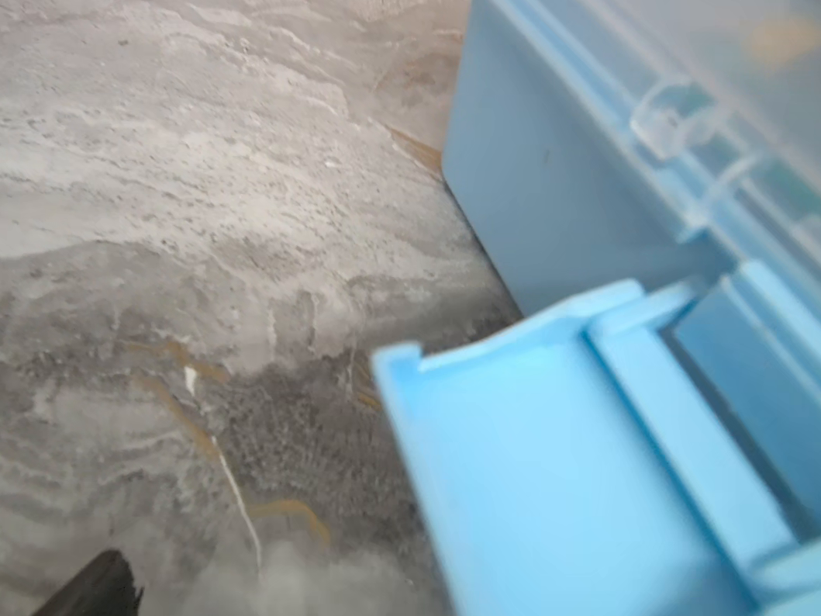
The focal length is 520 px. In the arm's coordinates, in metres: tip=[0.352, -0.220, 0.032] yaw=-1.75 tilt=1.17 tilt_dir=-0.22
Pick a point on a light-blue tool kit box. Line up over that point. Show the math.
Light-blue tool kit box: pixel (684, 212)
Spot straight below the gripper: (362, 605)
Offset right in the picture ≈ 0.050 m
Offset up in the picture ≈ 0.043 m
Picture right, in the arm's axes = (cos(yaw), sin(yaw)) = (cos(-1.75), sin(-1.75)) = (-0.178, -0.984)
Picture up, in the arm's axes = (-sin(yaw), cos(yaw)) = (0.984, -0.178)
Move = offset right × picture right + offset up × picture up = 0.050 × (-0.178, -0.984) + 0.043 × (0.984, -0.178) = (0.033, -0.057) m
New position = tip + move = (0.352, -0.220) + (0.033, -0.057) = (0.385, -0.277) m
Distance to move = √(0.033² + (-0.057)²) = 0.066 m
Lined up before the move (within 0.02 m)? 0.066 ≥ 0.02, so no
